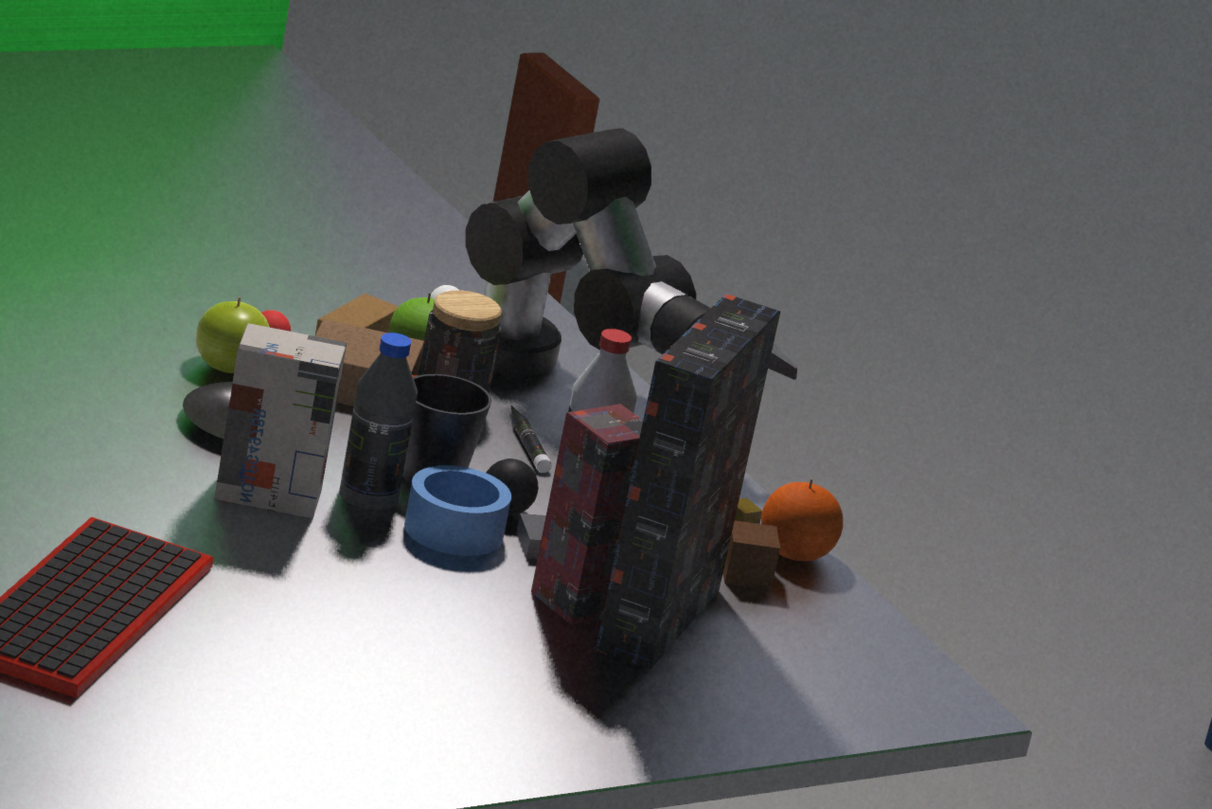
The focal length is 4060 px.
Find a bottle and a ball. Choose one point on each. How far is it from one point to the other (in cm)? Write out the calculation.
Bottle: at (380, 428), depth ≈ 400.0 cm
Ball: at (516, 483), depth ≈ 404.8 cm
Gap across the image ≈ 14.4 cm
Depth gap = 404.8 - 400.0 = 4.8 cm
Total distance = sqrt(gap across the image^2 + depth gap^2) = sqrt(14.4^2 + 4.8^2) = 15.2 cm
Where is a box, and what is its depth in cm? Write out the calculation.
Location: (686, 479)
Edge pixels: (645, 667), (727, 295)
Span in the image = sqrt((727 - 645)^2 + (667 - 295)^2) = 381 px
True span ≈ 36.4 cm
Depth = focal length * true span / span in the image = 4060 * 36.4 / 381 = 387.9 cm
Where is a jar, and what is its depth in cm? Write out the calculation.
Location: (462, 337)
Edge pixels: (454, 375), (470, 291)
Span in the image = sqrt((470 - 454)^2 + (375 - 291)^2) = 86 px
True span ≈ 9.2 cm
Depth = focal length * true span / span in the image = 4060 * 9.2 / 86 = 434.3 cm
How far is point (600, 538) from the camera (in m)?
3.87
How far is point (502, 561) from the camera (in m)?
3.99
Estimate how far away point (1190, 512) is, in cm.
625.5
